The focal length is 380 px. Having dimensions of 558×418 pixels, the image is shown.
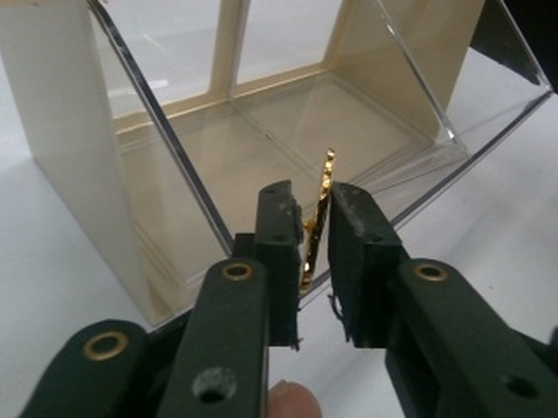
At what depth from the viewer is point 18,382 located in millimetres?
138

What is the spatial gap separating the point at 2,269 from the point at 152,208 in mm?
72

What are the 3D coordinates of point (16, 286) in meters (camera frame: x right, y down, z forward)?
(-0.114, 0.034, 0.161)

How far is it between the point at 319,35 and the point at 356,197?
371 millimetres

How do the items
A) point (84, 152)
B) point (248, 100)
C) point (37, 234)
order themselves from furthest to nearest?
point (248, 100) > point (37, 234) > point (84, 152)

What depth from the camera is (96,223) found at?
16.1 centimetres

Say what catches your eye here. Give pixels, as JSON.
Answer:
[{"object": "thin gold strip", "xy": [323, 201]}]

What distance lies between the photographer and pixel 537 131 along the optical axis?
1.245ft

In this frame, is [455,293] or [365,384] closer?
[455,293]

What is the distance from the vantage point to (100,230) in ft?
0.53

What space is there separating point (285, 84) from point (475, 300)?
11.08 inches

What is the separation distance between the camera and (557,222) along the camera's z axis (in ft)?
0.94

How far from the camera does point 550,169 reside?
1.100ft

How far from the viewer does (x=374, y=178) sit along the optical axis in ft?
0.86

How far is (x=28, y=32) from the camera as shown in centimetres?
12.6

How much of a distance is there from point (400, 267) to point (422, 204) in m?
0.07

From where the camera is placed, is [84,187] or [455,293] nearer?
[455,293]

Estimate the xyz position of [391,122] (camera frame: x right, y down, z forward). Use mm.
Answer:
(94, -72, 318)
